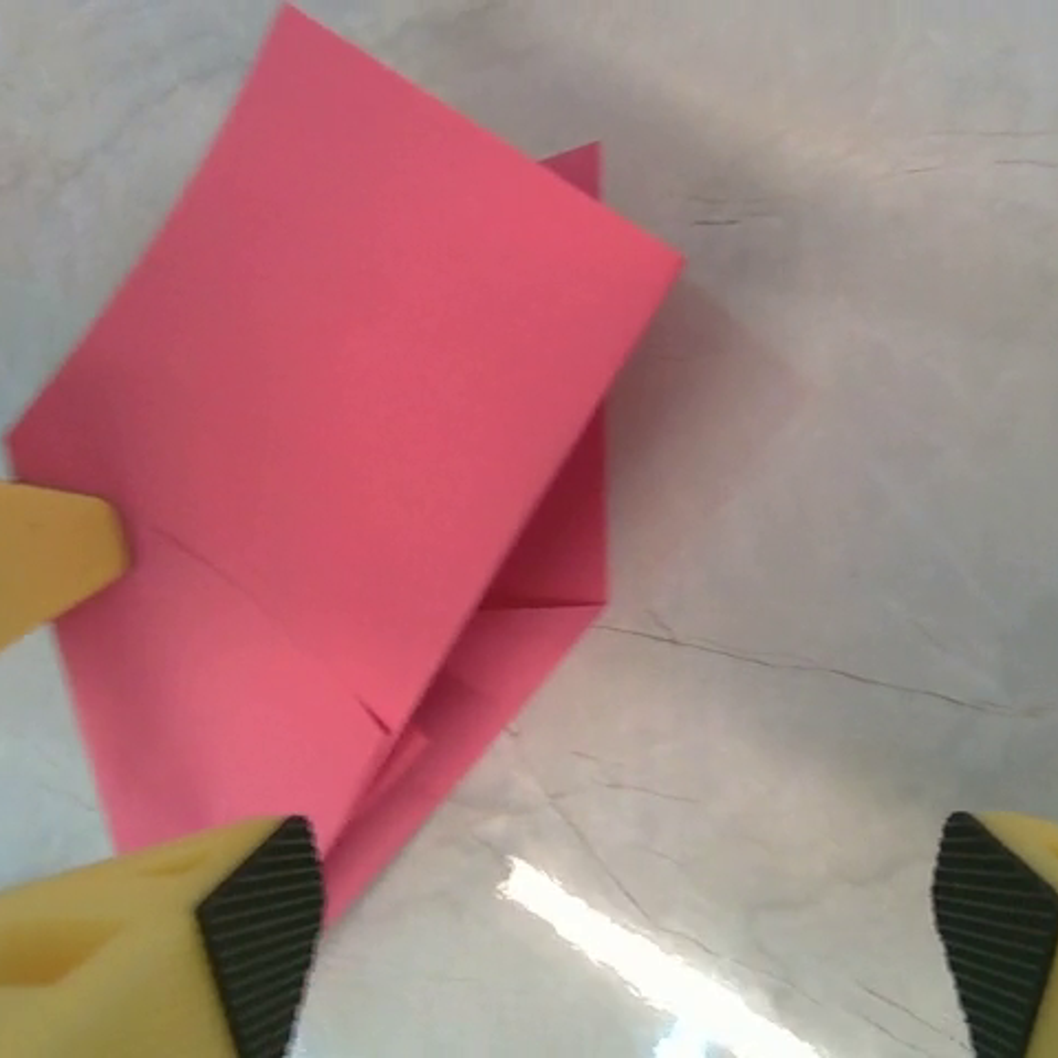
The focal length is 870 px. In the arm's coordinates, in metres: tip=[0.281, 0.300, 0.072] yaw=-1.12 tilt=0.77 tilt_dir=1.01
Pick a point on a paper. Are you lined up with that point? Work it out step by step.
Paper: at (327, 402)
Where the gripper would land if it went straight down: (792, 794)
Error right in the picture ≈ -0.076 m
Error up in the picture ≈ 0.072 m
Picture right, in the arm's axes = (cos(yaw), sin(yaw)) = (cos(-1.12), sin(-1.12)) = (0.436, -0.900)
Picture up, in the arm's axes = (-sin(yaw), cos(yaw)) = (0.900, 0.436)
Move = error right × picture right + error up × picture up = -0.076 × (0.436, -0.900) + 0.072 × (0.900, 0.436) = (0.032, 0.100) m
Target = tip + move = (0.281, 0.300) + (0.032, 0.100) = (0.313, 0.400) m
Length of the move = √(0.032² + 0.100²) = 0.105 m
Lined up (within 0.02 m)? 0.105 ≥ 0.02, so no
